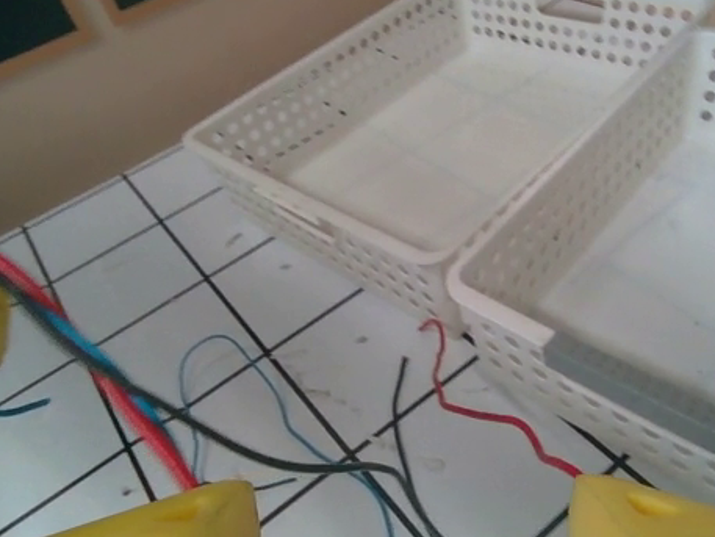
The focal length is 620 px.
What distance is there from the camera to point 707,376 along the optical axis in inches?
12.48

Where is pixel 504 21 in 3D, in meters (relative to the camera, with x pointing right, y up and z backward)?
(0.142, 0.238, -0.589)

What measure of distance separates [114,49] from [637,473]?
59.8cm

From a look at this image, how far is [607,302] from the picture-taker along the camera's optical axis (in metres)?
0.37

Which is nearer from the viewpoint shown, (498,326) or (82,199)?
(498,326)

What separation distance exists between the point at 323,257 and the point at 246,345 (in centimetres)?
8.0

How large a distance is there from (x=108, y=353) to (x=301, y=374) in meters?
0.15

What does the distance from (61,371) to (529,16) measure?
0.49 m

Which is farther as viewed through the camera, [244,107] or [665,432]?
[244,107]

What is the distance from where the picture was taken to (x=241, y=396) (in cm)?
38.7

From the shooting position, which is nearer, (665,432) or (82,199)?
(665,432)

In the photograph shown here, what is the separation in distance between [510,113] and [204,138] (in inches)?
10.21

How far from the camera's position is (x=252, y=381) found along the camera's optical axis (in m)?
0.40

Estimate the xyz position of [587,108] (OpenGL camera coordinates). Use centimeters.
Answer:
(19.6, 13.6, -51.5)

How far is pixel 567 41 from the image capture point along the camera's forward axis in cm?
55.0

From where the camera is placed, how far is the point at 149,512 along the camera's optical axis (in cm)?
8.0

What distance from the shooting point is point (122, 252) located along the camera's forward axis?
525 millimetres

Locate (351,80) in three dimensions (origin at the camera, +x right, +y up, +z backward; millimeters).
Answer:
(-5, 167, -557)

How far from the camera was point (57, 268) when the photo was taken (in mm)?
530

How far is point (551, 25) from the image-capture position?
553mm

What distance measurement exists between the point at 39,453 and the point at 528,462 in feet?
0.98

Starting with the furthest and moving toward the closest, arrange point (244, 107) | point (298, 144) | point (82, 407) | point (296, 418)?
point (298, 144)
point (244, 107)
point (82, 407)
point (296, 418)

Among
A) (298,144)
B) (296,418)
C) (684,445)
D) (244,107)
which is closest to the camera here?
(684,445)
